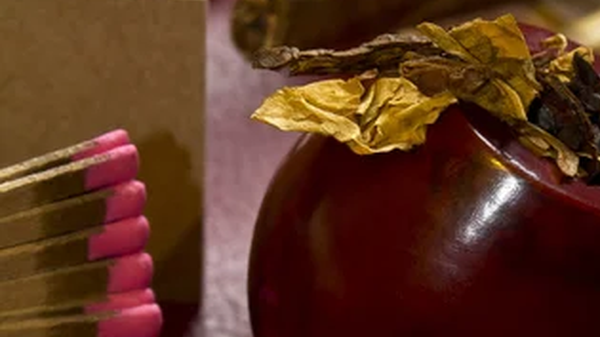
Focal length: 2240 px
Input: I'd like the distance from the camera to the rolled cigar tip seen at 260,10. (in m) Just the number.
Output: 0.327
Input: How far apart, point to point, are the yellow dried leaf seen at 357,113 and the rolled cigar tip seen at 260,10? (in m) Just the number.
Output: 0.076
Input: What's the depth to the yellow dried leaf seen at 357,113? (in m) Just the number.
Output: 0.255
